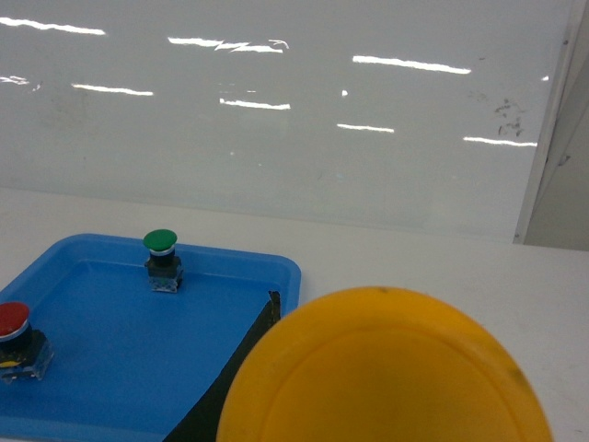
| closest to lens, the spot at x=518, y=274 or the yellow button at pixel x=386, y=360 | yellow button at pixel x=386, y=360 |
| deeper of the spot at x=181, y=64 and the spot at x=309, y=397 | spot at x=181, y=64 |
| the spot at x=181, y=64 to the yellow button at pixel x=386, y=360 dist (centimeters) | 64 |
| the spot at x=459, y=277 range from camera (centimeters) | 55 |
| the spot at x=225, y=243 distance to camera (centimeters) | 56 |
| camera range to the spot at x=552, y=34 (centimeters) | 57 |
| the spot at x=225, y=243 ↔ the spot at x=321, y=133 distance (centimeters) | 24 |
